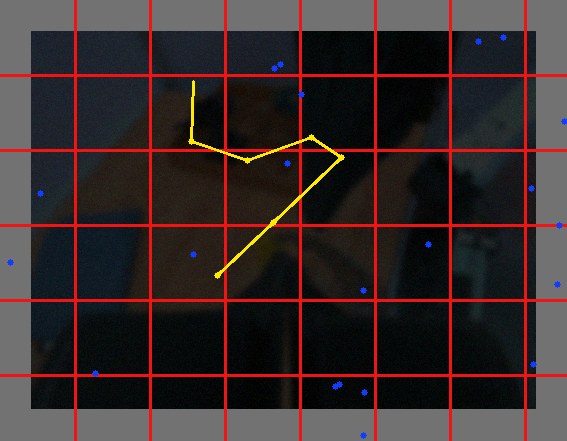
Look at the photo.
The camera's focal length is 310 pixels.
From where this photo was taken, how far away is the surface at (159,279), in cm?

54 centimeters.

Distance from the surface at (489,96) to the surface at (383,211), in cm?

35 centimeters.

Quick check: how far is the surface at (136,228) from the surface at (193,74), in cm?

51 centimeters.

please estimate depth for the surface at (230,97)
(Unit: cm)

68 centimeters.

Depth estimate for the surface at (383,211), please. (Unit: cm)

56 centimeters.

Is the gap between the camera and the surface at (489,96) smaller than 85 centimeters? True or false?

True.

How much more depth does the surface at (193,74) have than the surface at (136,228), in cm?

27 centimeters.

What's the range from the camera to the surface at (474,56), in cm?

58 centimeters.

